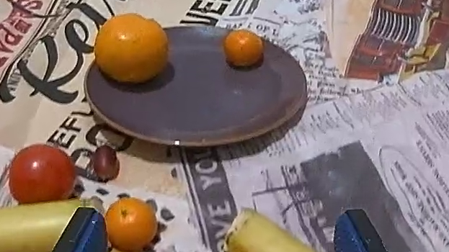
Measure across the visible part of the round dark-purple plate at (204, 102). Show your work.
Actual span ~ 19.3 cm
Edge pixels: (85, 86), (306, 86)
Span in pixels = 306 - 85 = 221 px
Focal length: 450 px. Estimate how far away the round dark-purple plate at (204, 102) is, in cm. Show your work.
Distance from the camera = focal length * actual span / span in pixels = 450 * 19.3 / 221 = 39.3 cm
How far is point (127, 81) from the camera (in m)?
0.391
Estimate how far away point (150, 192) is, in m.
0.309
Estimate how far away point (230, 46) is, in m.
0.426
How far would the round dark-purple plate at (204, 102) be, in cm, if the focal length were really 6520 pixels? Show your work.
Distance from the camera = focal length * actual span / span in pixels = 6520 * 19.3 / 221 = 569.4 cm
